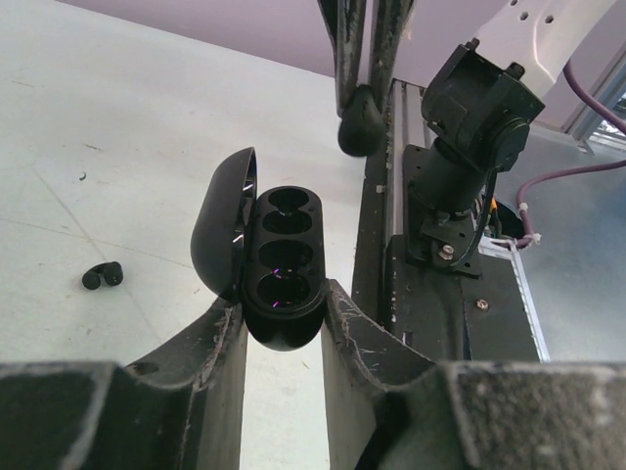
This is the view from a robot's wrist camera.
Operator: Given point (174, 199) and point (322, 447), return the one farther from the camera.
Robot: point (174, 199)
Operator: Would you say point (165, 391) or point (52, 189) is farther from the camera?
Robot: point (52, 189)
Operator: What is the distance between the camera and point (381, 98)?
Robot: 14.4 cm
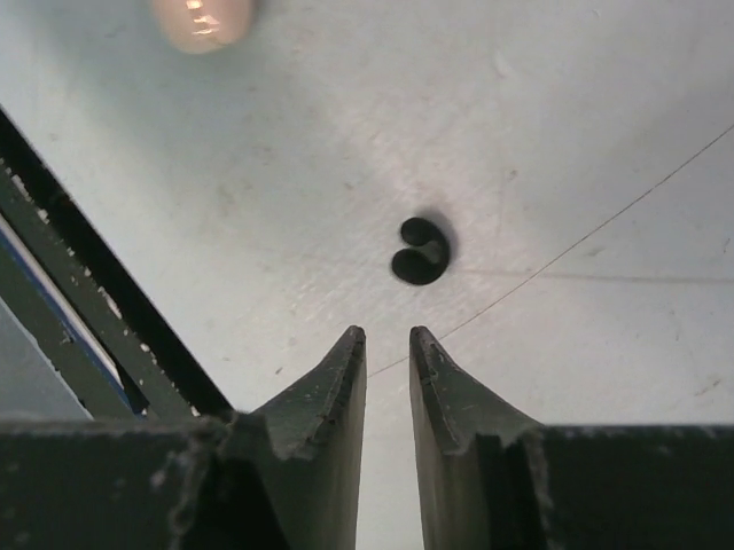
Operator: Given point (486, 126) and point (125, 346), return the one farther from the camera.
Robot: point (125, 346)
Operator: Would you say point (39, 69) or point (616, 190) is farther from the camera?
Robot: point (39, 69)
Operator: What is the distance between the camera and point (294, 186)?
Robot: 22.4 cm
